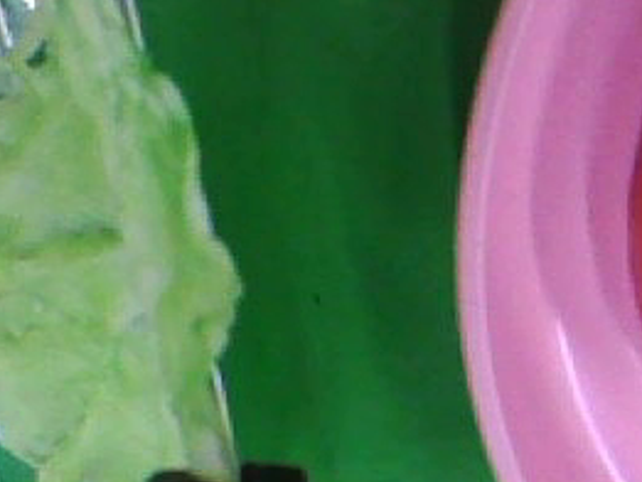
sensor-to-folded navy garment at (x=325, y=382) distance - no folded navy garment in view
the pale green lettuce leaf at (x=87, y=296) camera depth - 18.1 centimeters
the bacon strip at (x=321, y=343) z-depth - not visible
